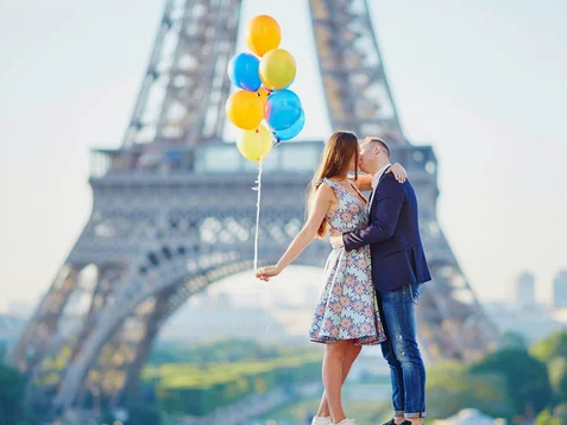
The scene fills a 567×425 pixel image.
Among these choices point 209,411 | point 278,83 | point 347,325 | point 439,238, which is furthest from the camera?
point 209,411

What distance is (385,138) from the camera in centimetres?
2660

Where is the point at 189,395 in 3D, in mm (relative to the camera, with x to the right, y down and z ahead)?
(-4046, 7914, 52113)

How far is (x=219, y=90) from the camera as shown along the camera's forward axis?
2949cm

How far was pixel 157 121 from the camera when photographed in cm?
2774

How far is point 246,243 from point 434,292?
434 centimetres

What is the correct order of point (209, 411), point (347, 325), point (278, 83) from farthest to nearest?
point (209, 411) > point (278, 83) > point (347, 325)

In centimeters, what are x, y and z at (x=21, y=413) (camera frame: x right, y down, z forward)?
(-588, 453, 2724)

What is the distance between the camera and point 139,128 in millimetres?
27602

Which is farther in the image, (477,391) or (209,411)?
(209,411)

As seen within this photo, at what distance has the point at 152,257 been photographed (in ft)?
90.9

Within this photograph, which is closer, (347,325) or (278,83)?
(347,325)

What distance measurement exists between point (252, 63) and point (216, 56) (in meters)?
19.5

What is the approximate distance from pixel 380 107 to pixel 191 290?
25.6 feet

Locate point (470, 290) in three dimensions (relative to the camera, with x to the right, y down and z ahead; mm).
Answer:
(4105, 1713, 26519)

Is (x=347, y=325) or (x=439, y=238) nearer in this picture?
(x=347, y=325)

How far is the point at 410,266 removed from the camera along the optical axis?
7.45 metres

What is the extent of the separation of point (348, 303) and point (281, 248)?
64.1 feet

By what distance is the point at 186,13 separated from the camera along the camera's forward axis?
92.1ft

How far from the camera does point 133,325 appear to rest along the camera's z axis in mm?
30953

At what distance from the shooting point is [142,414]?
35.6 metres

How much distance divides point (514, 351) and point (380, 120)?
8444 millimetres

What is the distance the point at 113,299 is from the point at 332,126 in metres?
6.25
